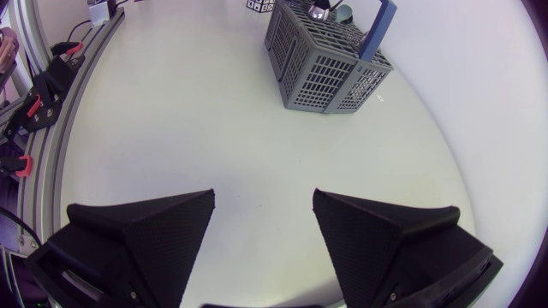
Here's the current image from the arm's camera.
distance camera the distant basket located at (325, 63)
Maybe 221 mm.
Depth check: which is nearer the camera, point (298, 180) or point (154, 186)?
Pretty sure it's point (154, 186).
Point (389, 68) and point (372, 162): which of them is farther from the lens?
Point (372, 162) is deeper.
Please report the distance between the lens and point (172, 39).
336 mm from the camera.
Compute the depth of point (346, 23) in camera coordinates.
268 mm, roughly.
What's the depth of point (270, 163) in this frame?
Point (270, 163) sits about 241 mm away.
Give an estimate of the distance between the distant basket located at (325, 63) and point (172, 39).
Estimated: 320 mm.
